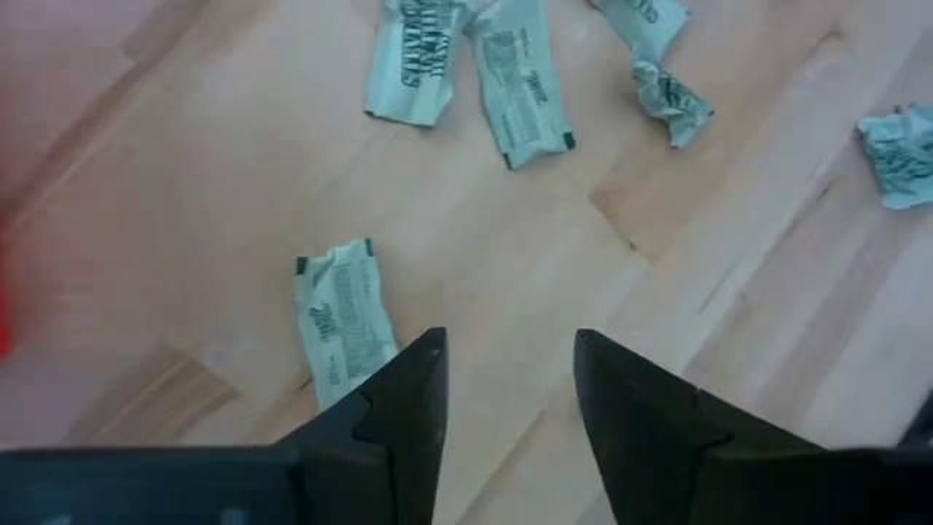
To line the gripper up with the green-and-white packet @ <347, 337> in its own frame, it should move 5 centimetres to the left and 3 centimetres down.
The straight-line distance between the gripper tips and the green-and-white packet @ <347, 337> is 8 centimetres.
